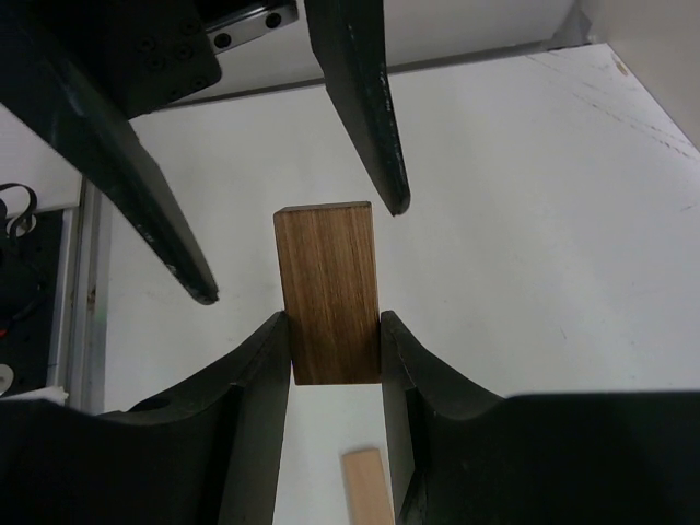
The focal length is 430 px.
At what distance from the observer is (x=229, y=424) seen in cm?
7.3

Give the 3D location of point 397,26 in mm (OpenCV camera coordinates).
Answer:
(66, -349, 627)

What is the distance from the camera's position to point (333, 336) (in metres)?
0.14

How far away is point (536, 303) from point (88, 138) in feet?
1.33

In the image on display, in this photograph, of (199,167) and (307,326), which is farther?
(199,167)

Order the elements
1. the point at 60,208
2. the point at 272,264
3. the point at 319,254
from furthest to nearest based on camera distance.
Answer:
the point at 60,208
the point at 272,264
the point at 319,254

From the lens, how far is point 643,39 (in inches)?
22.28

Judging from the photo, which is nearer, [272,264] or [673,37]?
[272,264]

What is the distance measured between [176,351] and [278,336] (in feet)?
1.03

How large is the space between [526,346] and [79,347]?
1.376 feet

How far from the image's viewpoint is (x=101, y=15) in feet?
0.40

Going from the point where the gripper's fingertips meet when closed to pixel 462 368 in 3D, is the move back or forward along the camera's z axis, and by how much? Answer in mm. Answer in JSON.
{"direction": "forward", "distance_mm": 241}

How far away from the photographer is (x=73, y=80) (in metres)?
0.10

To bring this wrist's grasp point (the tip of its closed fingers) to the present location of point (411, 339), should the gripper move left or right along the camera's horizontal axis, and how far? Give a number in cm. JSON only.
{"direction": "right", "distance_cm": 2.1}

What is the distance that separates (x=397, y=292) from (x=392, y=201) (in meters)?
0.30

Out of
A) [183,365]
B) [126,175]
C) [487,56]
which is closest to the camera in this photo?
[126,175]

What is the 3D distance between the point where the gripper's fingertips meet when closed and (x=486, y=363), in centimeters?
28.3

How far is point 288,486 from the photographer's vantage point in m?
0.34

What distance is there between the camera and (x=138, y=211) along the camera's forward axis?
4.50 inches

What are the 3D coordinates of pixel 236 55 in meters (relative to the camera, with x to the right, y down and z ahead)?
(-0.162, -0.295, 0.602)

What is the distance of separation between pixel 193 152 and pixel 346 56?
0.45 metres

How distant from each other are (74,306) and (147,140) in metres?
0.22

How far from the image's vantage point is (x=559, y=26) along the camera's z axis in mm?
698

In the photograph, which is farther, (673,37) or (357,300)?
(673,37)

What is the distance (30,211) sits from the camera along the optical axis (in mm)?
466

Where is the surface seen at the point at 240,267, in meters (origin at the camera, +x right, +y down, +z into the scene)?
(-0.114, 0.002, 0.440)

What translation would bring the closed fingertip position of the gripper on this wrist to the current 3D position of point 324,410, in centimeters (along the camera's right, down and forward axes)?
(-1.9, 10.5, 22.2)
